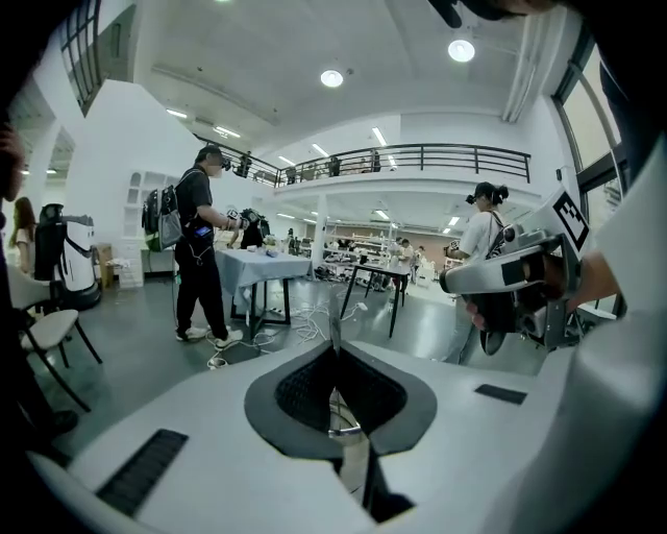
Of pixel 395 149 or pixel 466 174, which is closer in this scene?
pixel 466 174

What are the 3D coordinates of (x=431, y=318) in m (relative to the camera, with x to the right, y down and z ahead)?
(1.837, 1.020, 2.569)

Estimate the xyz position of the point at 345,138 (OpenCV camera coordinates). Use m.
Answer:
(0.526, -5.390, 5.694)

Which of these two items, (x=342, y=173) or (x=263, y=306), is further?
(x=342, y=173)

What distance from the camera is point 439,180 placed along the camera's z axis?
3.152m

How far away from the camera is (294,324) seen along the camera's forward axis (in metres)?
1.834

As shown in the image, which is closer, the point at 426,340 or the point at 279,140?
the point at 426,340

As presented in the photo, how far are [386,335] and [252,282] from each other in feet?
5.634

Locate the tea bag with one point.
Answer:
[334, 326]

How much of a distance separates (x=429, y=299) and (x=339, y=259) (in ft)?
10.389

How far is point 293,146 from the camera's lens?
6.546 meters

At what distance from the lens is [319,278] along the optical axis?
4.546 metres

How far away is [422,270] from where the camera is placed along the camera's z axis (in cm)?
591.4

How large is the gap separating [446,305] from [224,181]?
21.401 ft

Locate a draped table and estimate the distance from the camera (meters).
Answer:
[245,274], 1.044 meters

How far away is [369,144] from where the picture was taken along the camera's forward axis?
19.100 feet

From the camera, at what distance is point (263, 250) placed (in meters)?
1.589

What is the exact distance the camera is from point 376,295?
11.934 ft

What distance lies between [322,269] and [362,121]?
18.056 feet
